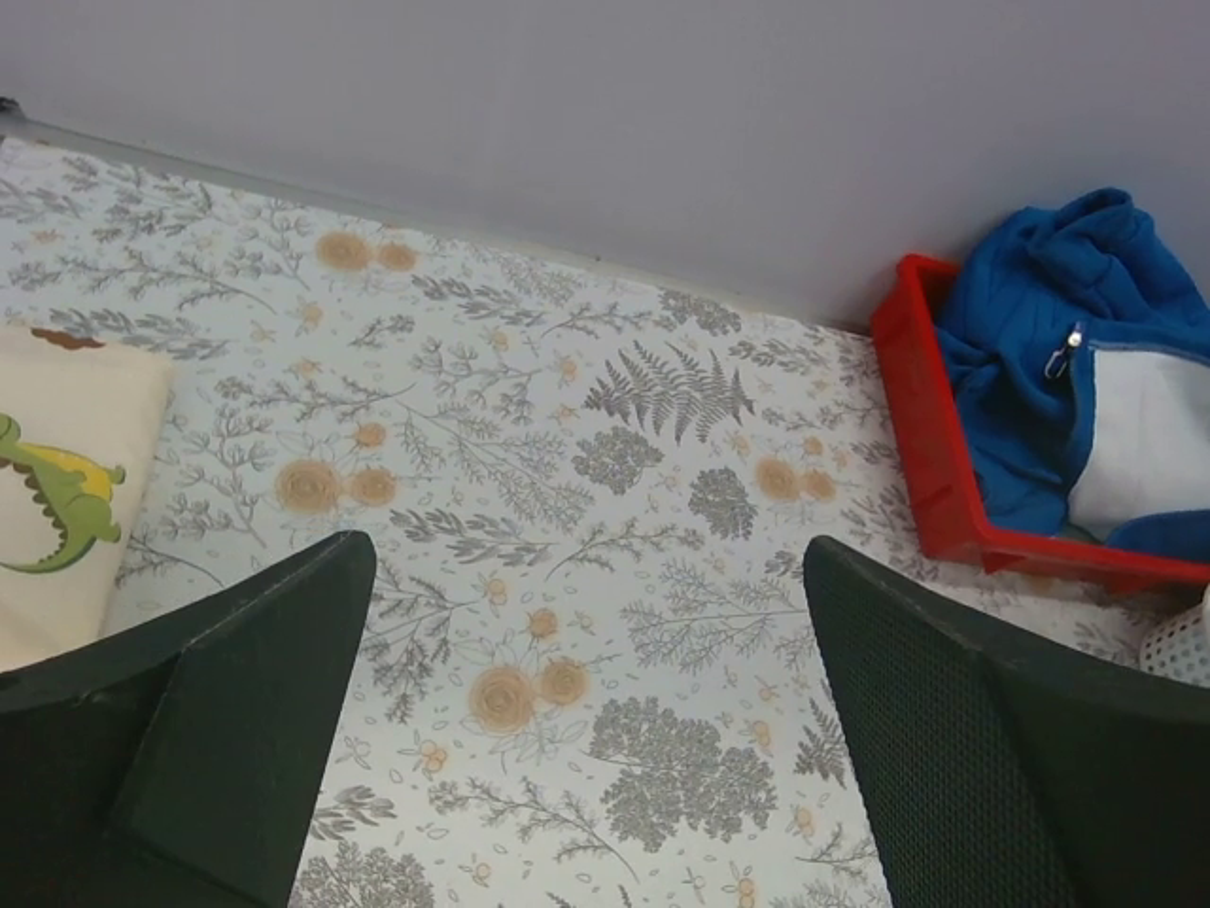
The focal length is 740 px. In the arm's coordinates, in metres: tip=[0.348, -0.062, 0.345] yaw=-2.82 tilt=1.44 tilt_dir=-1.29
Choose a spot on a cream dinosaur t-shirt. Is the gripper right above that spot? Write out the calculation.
Cream dinosaur t-shirt: at (57, 475)
Going straight down, the gripper lands at: (381, 784)
Error right in the image ≈ -0.193 m
Error up in the image ≈ 0.131 m
Image right, in the arm's axes = (cos(yaw), sin(yaw)) = (cos(-2.82), sin(-2.82)) = (-0.949, -0.316)
Image up, in the arm's axes = (-sin(yaw), cos(yaw)) = (0.316, -0.949)
Move = error right × image right + error up × image up = -0.193 × (-0.949, -0.316) + 0.131 × (0.316, -0.949) = (0.225, -0.063) m
Target = tip + move = (0.348, -0.062) + (0.225, -0.063) = (0.573, -0.125) m
Distance to move = √(0.225² + (-0.063)²) = 0.234 m
Lined up (within 0.02 m)? 0.234 ≥ 0.02, so no
